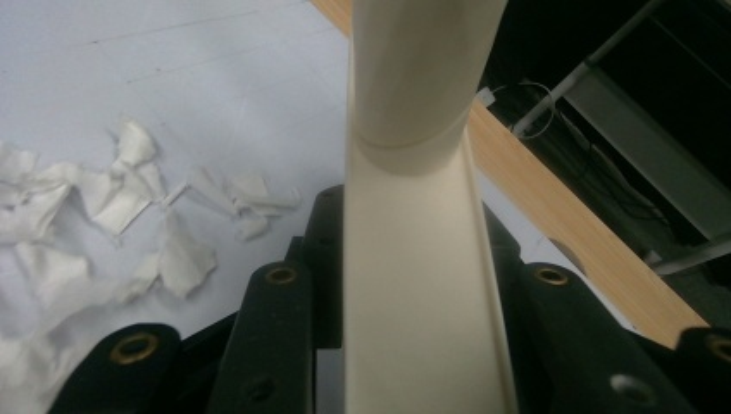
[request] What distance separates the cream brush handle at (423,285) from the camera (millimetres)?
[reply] 75
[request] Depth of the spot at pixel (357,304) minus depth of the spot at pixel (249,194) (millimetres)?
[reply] -106
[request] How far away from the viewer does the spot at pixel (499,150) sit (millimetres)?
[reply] 302
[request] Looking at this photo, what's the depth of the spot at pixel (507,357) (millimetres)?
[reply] 66
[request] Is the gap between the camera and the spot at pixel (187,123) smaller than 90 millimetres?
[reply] no
